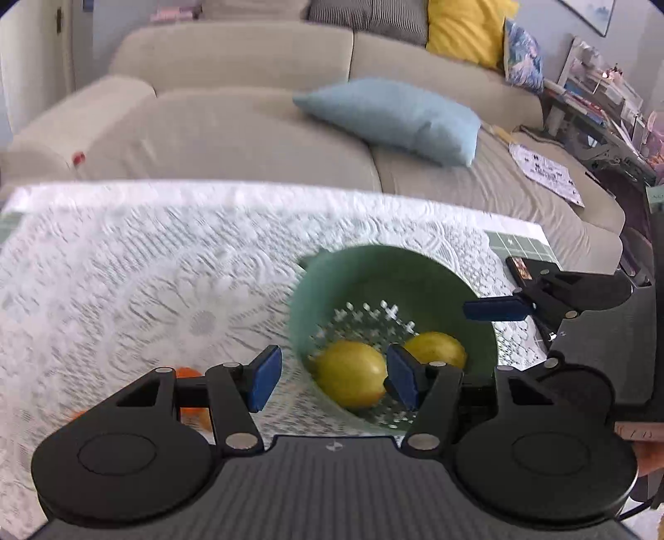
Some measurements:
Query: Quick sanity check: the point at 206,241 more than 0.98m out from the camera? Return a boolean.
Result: false
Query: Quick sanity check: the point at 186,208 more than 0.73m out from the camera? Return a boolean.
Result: false
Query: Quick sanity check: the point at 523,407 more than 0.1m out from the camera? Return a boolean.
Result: false
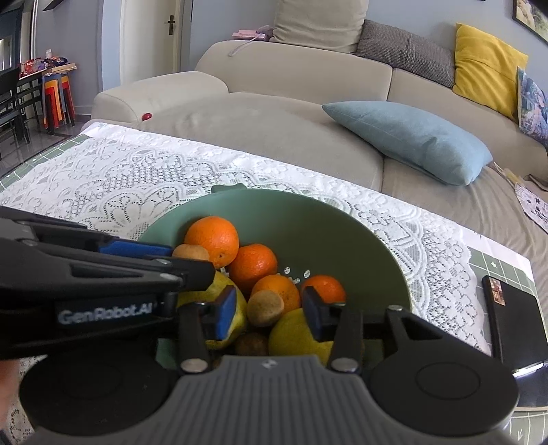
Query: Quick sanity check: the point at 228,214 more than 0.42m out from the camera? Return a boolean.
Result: false
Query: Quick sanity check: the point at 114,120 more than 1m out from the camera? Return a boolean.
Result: false
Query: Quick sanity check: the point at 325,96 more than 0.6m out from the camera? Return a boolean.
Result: true
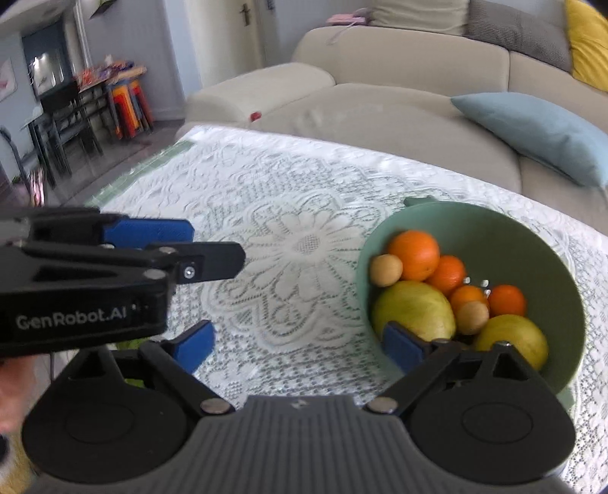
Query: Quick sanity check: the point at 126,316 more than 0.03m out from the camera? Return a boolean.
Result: true
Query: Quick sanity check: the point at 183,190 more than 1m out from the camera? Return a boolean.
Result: false
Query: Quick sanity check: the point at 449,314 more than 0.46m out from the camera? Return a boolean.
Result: false
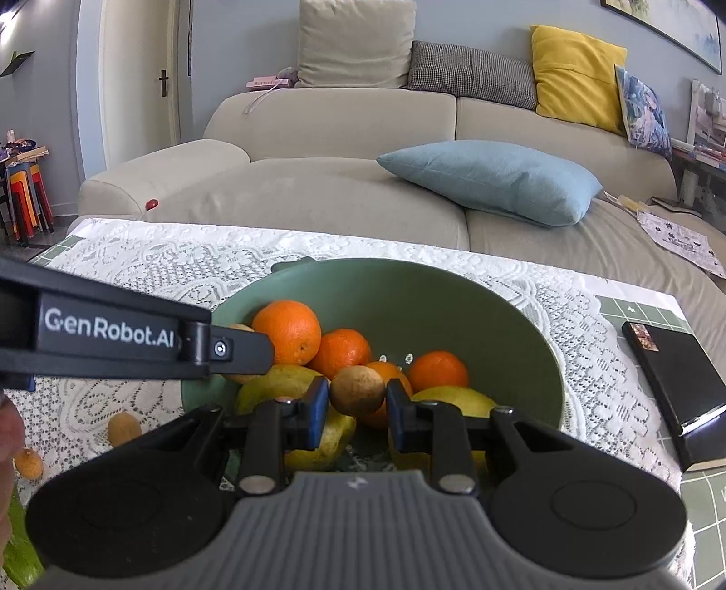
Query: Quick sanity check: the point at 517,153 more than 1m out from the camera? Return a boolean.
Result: false
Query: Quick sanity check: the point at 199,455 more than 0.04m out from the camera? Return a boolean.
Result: true
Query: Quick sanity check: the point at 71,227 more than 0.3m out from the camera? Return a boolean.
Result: true
